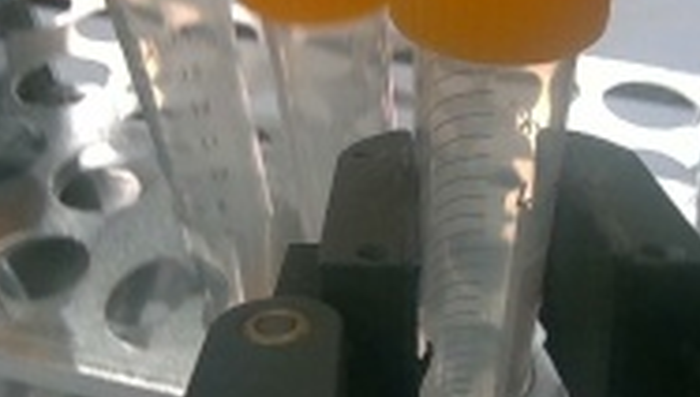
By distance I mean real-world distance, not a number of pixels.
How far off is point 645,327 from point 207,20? Roughly 72 mm.
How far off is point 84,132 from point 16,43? Roughly 40 mm.
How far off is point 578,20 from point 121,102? Roughly 121 mm.
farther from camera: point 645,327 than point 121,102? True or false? False.
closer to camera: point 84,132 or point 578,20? Point 578,20.
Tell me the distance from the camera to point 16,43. Roughly 183 mm.
